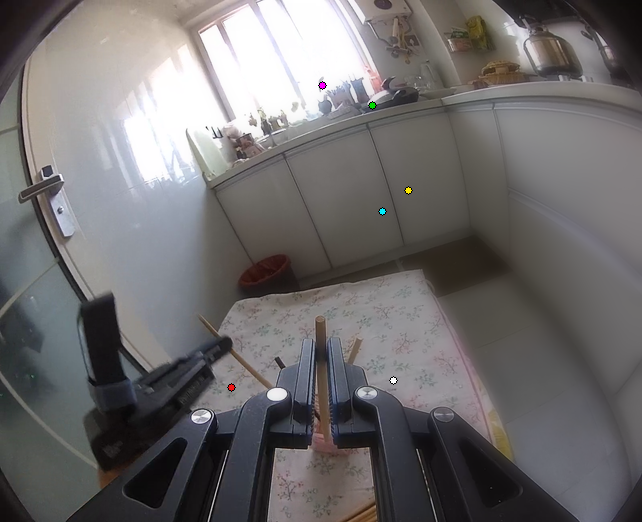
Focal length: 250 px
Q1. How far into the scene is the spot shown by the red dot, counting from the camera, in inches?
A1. 21.4 inches or so.

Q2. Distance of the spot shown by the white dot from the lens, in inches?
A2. Roughly 16.7 inches.

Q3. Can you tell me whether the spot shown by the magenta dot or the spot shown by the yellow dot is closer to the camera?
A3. The spot shown by the yellow dot is nearer.

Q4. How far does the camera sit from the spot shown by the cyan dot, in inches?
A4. The depth is 44.6 inches.

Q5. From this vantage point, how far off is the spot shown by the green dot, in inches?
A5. Looks like 39.3 inches.

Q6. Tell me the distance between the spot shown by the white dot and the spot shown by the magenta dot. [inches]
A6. About 66.7 inches.

